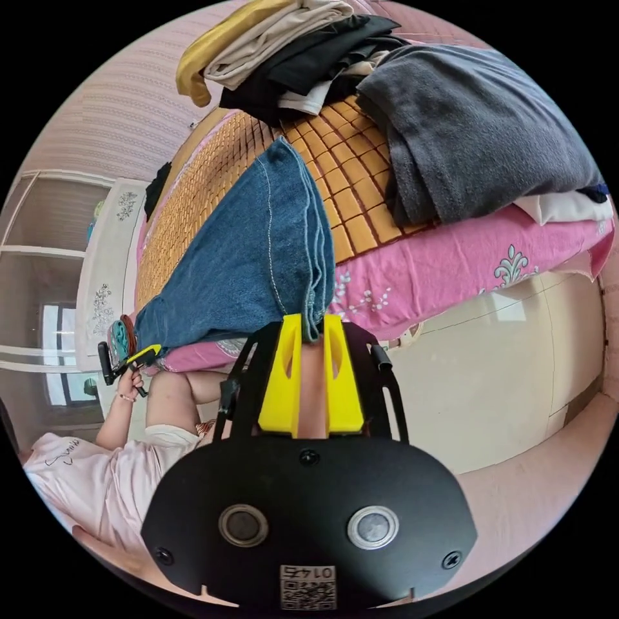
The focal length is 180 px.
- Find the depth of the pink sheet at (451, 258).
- About 12.2 cm.
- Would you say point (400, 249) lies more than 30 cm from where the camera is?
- Nope.
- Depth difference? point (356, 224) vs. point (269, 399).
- About 9.0 cm.
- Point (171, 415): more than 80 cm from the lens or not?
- Nope.
